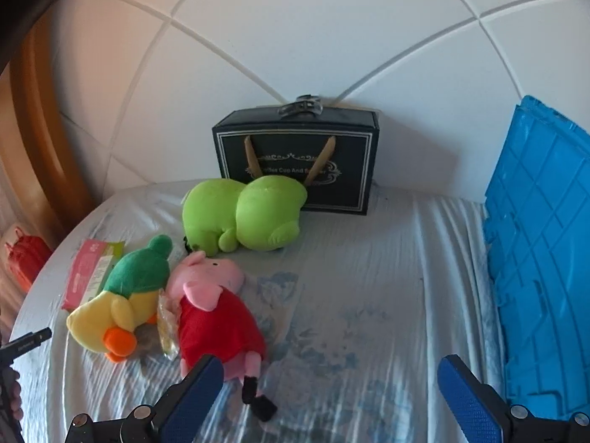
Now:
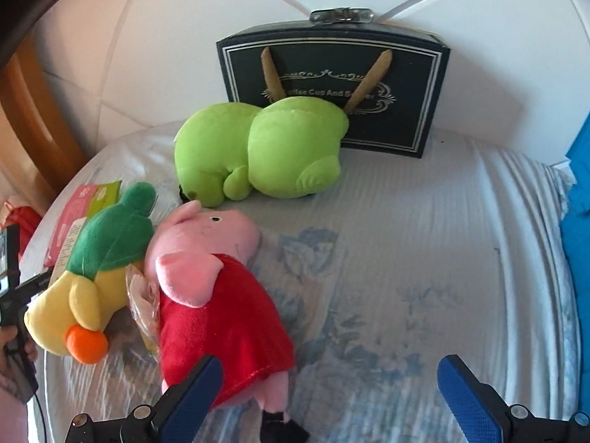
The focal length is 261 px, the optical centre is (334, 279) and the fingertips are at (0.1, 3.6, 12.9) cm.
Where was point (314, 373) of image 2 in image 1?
[280, 366]
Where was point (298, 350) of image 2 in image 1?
[269, 351]
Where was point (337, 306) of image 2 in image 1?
[296, 323]
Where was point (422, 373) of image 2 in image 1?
[357, 366]
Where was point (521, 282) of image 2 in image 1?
[443, 300]
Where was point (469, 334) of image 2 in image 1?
[394, 340]
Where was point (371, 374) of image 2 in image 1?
[320, 366]
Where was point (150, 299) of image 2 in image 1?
[173, 311]
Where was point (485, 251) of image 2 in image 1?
[411, 281]
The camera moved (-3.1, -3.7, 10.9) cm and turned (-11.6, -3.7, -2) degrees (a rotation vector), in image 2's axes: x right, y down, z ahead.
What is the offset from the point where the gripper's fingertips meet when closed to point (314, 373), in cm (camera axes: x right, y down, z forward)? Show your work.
In image 1: (280, 366)
Lens distortion: small
With the camera's turn undone = (280, 366) rotated by (11.6, 3.7, 2) degrees = (297, 308)
Disparity in y = 308 - 373 = -65 px
Pixels from centre = 308 - 279 = 29 px
Depth = (focal length * move down - pixels from centre * move ahead) / disparity = (261 * (-3.7) - 29 * 10.9) / (-65) = (-965.7 - 316.1) / (-65) = -1281.8 / (-65) = 19.7 cm
Right of the camera ≈ -1.6 cm
Down from the camera ≈ 7.4 cm
Offset = (right, down, depth) - fingertips = (-1.6, 7.4, 19.7) - (0.1, 3.6, 12.9) = (-1.7, 3.8, 6.8) cm
Between the fingers? no
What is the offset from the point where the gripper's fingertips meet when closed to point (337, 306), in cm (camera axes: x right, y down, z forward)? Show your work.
In image 1: (296, 323)
Lens distortion: small
With the camera's turn undone = (296, 323) rotated by (11.6, 3.7, 2) degrees = (313, 269)
Disparity in y = 269 - 306 = -37 px
Pixels from centre = 269 - 279 = -10 px
Depth = (focal length * move down - pixels from centre * move ahead) / disparity = (261 * (-3.7) - (-10) * 10.9) / (-37) = (-965.7 - (-109)) / (-37) = -856.7 / (-37) = 23.2 cm
Right of the camera = (x - centre x) * depth / focal length = (337 - 334) * 23.2 / 261 = 0.3 cm
Down from the camera = (y - centre y) * depth / focal length = (306 - 279) * 23.2 / 261 = 2.4 cm
Offset = (right, down, depth) - fingertips = (0.3, 2.4, 23.2) - (0.1, 3.6, 12.9) = (0.2, -1.2, 10.3) cm
Between the fingers? no
